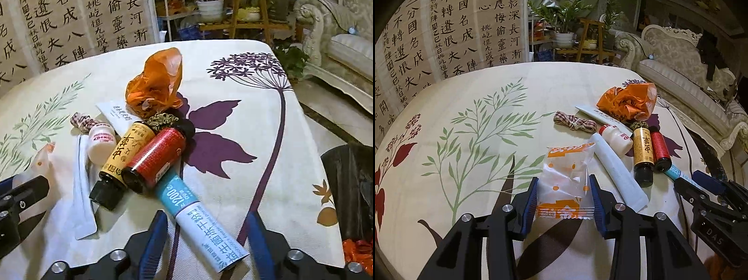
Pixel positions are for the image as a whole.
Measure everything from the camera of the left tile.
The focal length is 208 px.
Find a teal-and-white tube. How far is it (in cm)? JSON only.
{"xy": [204, 226], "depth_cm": 11.4}
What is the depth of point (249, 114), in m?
0.190
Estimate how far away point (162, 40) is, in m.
0.941
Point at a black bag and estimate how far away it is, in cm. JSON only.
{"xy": [359, 176], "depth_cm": 27.3}
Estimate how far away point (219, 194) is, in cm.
13.8
